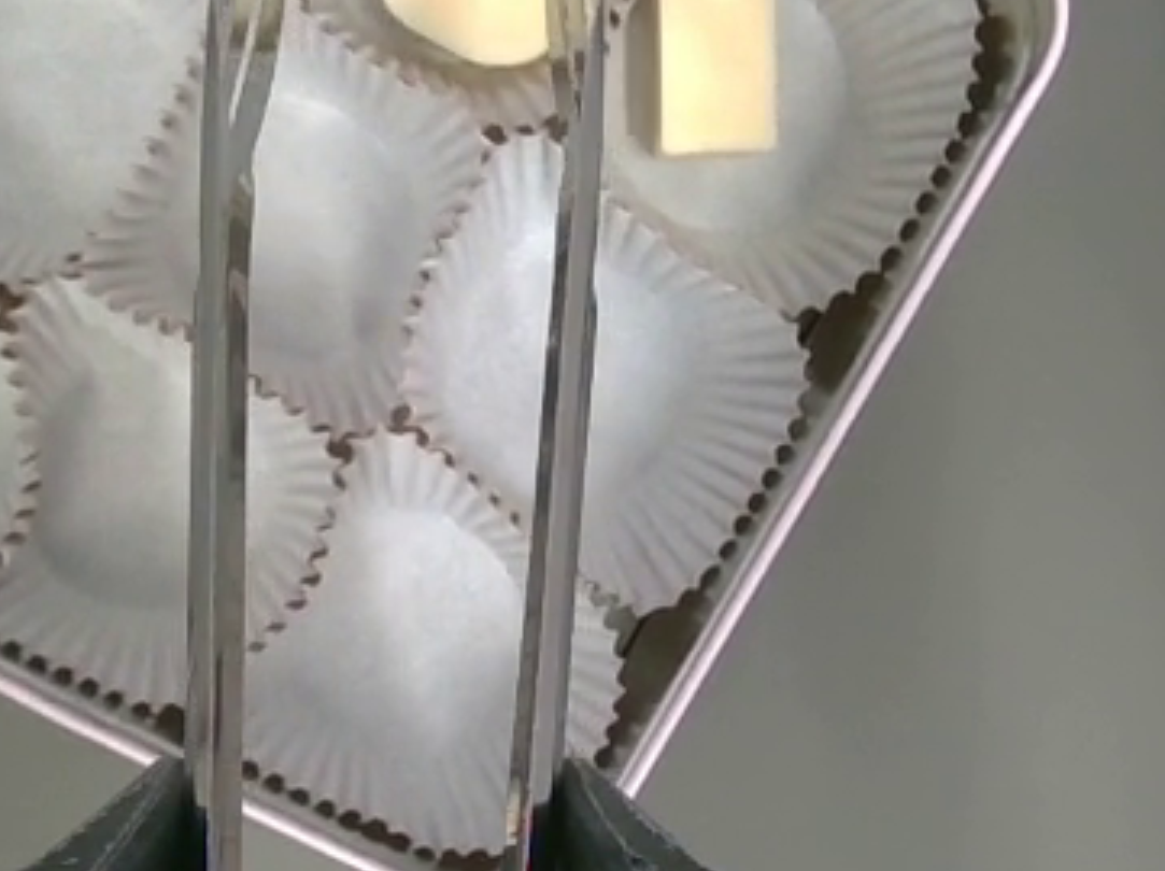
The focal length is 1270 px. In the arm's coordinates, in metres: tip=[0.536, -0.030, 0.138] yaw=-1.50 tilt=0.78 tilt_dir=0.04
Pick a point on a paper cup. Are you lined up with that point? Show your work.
Paper cup: pixel (4, 43)
Going straight down, the gripper lands at: (364, 661)
Gap right in the picture ≈ -0.063 m
Gap up in the picture ≈ 0.112 m
Picture right, in the arm's axes = (cos(yaw), sin(yaw)) = (cos(-1.50), sin(-1.50)) = (0.071, -0.997)
Picture up, in the arm's axes = (-sin(yaw), cos(yaw)) = (0.997, 0.071)
Move = gap right × picture right + gap up × picture up = -0.063 × (0.071, -0.997) + 0.112 × (0.997, 0.071) = (0.107, 0.071) m
New position = tip + move = (0.536, -0.030) + (0.107, 0.071) = (0.643, 0.041) m
Distance to move = √(0.107² + 0.071²) = 0.128 m
Lined up (within 0.02 m)? 0.128 ≥ 0.02, so no
